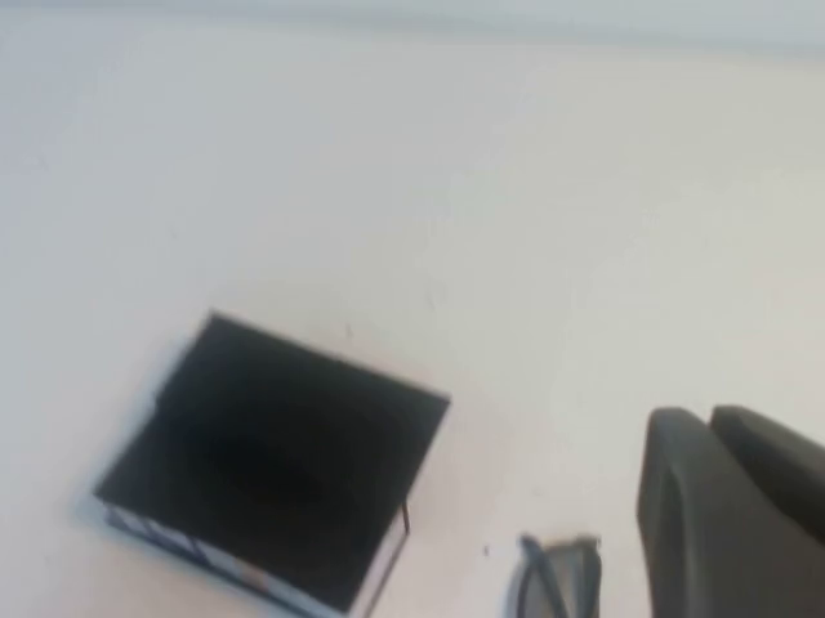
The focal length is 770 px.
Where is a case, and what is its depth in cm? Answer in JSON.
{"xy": [277, 456], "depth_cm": 44.0}
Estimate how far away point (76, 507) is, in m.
0.470
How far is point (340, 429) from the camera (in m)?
0.446
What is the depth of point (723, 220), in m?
0.580
